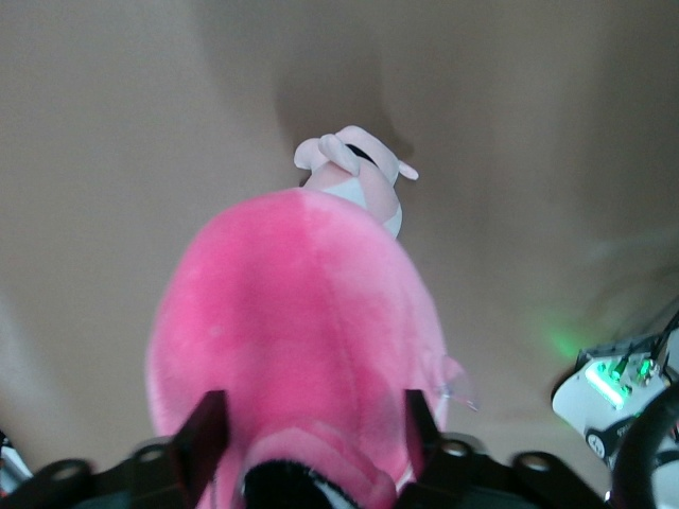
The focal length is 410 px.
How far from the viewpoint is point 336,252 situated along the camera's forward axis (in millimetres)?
180

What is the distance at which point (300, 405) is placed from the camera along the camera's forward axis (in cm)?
14.9

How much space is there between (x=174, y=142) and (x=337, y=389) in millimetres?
400

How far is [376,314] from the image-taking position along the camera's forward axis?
6.69 inches

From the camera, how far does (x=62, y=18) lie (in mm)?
385

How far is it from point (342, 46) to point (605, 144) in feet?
1.288

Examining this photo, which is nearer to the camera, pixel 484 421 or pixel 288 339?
pixel 288 339

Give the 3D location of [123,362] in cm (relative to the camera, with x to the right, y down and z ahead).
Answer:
(-31.4, 15.3, 58.7)

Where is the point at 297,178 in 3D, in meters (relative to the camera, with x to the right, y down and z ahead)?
(-0.055, -0.096, 0.507)

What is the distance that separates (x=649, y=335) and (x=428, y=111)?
26.15 inches

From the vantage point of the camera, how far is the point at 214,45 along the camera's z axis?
0.420m

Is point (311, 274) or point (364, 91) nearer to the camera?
point (311, 274)

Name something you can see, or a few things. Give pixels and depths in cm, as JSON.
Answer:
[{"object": "small pale pink-and-white puppy plush", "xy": [355, 175], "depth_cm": 37.3}, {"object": "black-eyed bulge", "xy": [309, 478], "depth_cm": 11.9}]

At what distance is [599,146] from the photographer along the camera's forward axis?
0.566 m

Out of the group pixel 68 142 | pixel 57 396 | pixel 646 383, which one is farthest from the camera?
pixel 646 383

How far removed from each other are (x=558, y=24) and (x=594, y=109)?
127mm

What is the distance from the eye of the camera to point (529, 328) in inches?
28.39

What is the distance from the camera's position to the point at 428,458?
0.112 meters
